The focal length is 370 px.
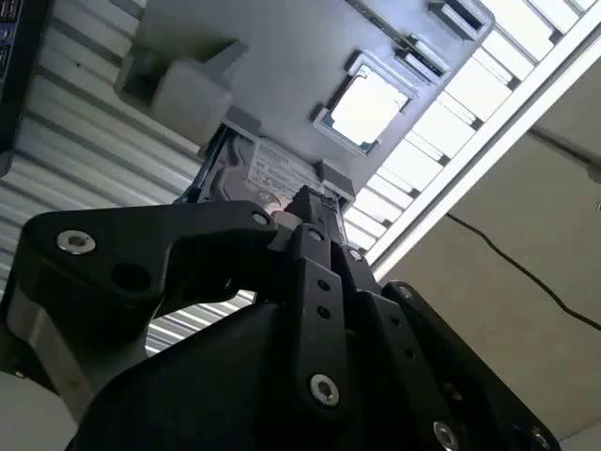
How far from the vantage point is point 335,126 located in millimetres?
295

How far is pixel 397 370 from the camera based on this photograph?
2.92 inches

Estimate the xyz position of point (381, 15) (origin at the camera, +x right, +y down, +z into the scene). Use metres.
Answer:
(0.058, -0.153, 0.264)

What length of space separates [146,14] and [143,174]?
13.0cm

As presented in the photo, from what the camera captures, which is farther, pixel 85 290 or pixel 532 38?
pixel 532 38

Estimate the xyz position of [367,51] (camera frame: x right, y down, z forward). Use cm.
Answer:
(5.0, -13.3, 27.6)

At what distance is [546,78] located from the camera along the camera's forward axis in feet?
0.994

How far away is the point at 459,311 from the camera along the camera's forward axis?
1539 millimetres

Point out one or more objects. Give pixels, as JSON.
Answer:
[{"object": "disk", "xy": [268, 173]}]

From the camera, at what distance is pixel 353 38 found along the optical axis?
271mm

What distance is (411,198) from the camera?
0.355 metres

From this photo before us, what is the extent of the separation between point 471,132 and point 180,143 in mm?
253

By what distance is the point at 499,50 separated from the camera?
11.21 inches

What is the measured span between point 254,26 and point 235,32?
1.5cm

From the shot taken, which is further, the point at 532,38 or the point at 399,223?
the point at 399,223

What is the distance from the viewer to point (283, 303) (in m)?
0.091

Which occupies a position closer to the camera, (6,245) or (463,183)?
(463,183)
